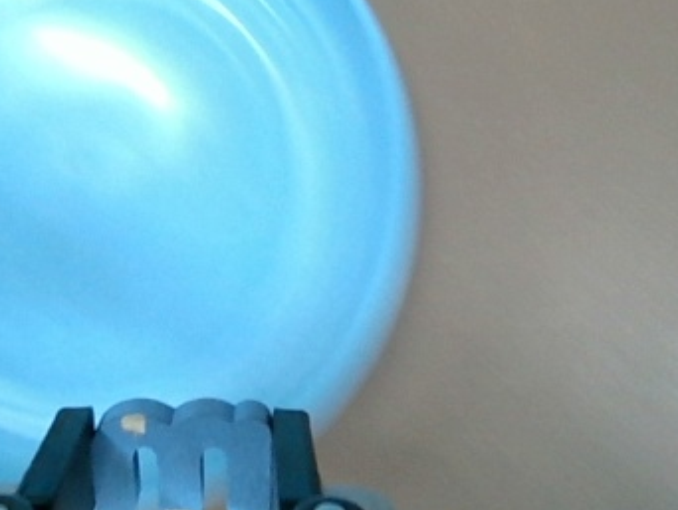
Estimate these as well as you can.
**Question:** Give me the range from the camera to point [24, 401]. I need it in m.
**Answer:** approx. 0.232 m

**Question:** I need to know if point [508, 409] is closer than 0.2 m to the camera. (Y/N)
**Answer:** N

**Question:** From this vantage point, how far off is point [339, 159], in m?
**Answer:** approx. 0.228 m

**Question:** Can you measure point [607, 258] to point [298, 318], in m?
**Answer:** approx. 0.098 m

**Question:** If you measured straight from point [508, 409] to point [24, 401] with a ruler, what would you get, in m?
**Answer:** approx. 0.151 m

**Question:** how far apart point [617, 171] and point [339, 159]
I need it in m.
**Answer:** approx. 0.088 m

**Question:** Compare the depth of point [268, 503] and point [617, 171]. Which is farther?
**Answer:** point [617, 171]

